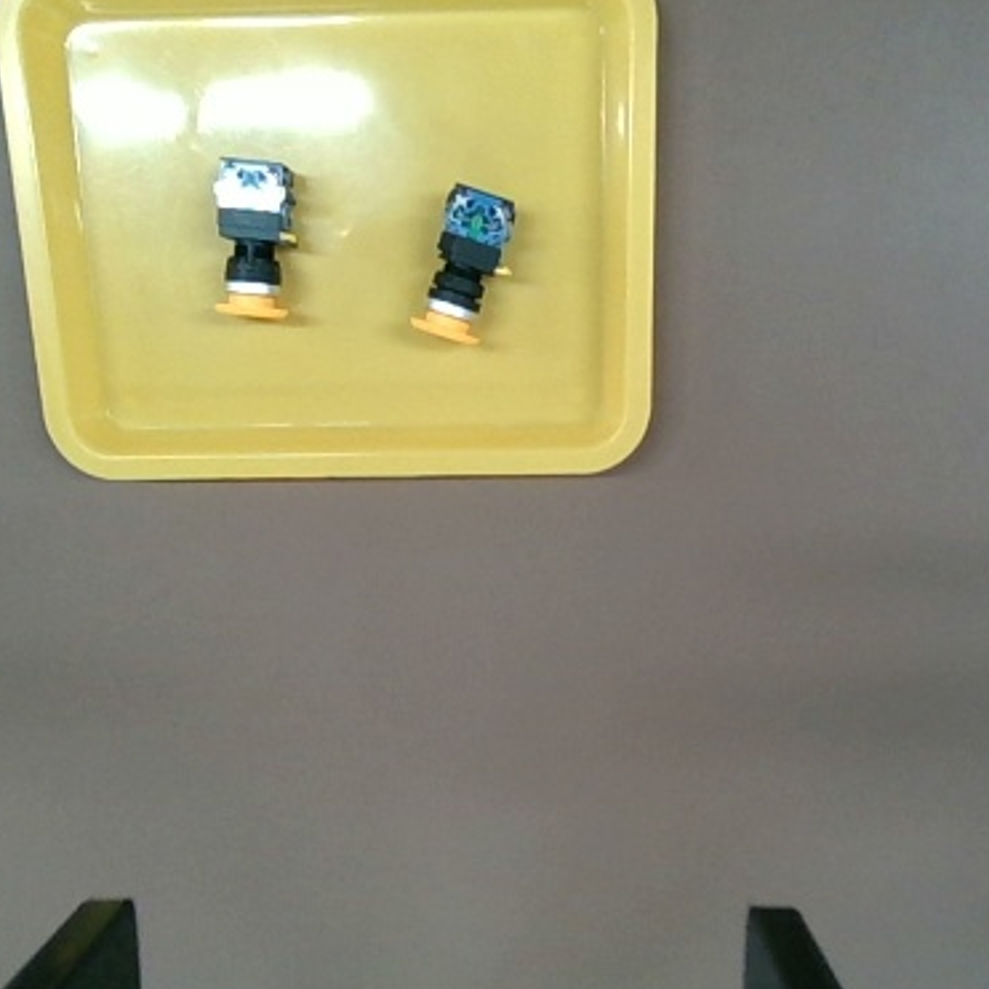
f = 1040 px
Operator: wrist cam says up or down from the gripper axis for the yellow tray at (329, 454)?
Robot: up
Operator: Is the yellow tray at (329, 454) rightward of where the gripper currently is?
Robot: no
